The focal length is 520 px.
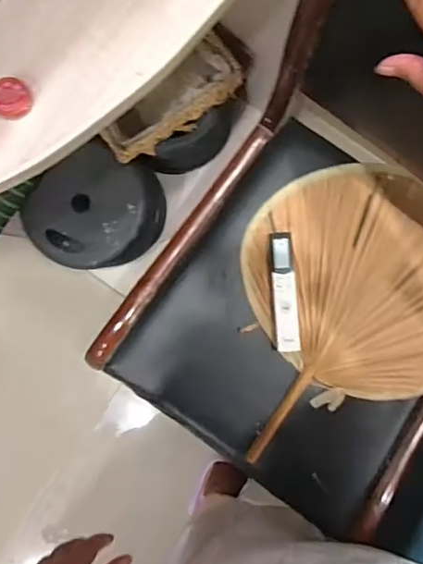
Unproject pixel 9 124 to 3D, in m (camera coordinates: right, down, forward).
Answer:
(-0.133, -0.108, 0.353)

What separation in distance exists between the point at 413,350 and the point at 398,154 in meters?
0.263

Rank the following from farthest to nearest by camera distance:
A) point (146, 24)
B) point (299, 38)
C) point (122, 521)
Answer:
point (122, 521) > point (299, 38) > point (146, 24)

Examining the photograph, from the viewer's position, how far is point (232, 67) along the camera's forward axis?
29.46 inches

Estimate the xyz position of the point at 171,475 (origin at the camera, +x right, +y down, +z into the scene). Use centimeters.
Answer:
(-8.0, 42.0, 124.3)

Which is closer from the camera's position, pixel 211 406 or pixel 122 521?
pixel 211 406

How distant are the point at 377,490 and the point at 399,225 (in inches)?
13.55

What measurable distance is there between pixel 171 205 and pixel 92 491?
25.28 inches

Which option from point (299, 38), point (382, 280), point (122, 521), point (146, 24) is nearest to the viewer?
point (146, 24)

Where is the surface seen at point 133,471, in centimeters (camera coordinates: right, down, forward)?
(-16.3, 40.5, 123.7)

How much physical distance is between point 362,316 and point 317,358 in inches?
3.15

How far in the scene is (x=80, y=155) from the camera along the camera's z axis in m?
0.836

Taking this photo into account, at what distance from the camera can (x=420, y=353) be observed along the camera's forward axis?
0.687 metres

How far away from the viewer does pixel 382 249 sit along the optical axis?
2.211 ft

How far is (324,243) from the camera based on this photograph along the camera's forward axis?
0.684 m

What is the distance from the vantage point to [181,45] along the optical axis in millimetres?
345

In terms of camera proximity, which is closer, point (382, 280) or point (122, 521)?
point (382, 280)

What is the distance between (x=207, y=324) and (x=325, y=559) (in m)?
0.316

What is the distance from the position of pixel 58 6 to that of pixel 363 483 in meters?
0.641

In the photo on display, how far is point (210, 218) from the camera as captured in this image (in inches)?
28.55

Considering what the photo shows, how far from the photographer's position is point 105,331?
2.352ft

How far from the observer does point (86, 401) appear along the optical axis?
4.032ft
